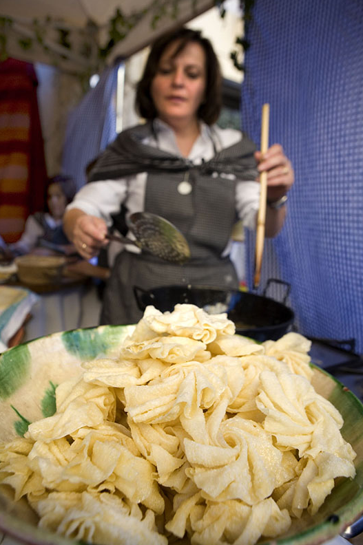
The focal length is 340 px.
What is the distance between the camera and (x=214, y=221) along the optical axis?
1.20 m

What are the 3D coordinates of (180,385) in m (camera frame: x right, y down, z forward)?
(0.00, 0.12, 0.36)

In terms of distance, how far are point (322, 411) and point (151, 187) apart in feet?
3.03

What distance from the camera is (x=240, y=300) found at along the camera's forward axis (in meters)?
0.86

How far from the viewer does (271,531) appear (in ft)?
0.90

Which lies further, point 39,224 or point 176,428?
point 39,224

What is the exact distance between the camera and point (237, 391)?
0.39 meters

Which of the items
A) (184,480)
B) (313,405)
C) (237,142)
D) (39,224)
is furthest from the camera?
(39,224)

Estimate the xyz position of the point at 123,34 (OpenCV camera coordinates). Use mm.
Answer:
(-412, -1696, 2465)

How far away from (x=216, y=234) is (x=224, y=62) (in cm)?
360

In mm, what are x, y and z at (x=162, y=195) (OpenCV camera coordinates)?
(-62, -258, 1148)

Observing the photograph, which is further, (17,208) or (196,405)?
(17,208)

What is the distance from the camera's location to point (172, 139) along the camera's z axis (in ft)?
4.45

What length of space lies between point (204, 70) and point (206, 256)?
0.78 meters

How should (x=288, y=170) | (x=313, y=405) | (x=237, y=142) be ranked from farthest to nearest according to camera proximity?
(x=237, y=142) → (x=288, y=170) → (x=313, y=405)

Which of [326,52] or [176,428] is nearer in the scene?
[176,428]

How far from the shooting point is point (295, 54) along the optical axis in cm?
149

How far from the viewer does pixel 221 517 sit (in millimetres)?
277

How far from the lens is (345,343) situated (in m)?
0.94

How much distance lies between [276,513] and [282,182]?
94cm

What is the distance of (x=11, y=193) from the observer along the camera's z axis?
11.0ft

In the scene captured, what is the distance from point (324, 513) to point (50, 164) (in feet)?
13.2

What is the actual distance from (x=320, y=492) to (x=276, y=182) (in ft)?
2.97
